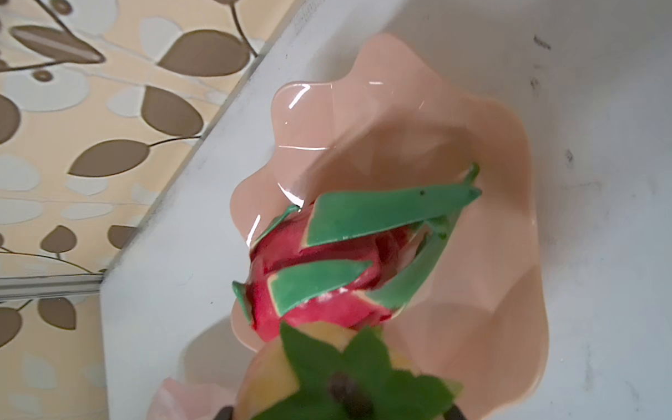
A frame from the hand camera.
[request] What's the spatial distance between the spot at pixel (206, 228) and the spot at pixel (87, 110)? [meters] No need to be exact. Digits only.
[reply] 0.19
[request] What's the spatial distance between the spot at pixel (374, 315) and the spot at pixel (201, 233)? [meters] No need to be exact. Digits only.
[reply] 0.35
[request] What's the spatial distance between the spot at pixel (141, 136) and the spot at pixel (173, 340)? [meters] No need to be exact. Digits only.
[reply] 0.28
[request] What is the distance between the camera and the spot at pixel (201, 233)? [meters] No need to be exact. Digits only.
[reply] 0.51
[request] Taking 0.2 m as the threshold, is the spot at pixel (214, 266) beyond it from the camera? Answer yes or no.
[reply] Yes.
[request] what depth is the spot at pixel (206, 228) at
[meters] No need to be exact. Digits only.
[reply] 0.50
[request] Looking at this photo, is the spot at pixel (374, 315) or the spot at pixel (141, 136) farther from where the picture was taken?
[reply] spot at pixel (141, 136)
